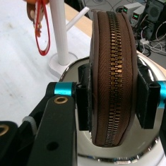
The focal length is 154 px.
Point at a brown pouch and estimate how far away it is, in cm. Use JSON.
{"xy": [112, 70], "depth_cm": 9.3}
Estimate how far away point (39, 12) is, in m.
0.187
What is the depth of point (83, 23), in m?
0.407
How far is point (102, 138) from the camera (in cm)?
10.5
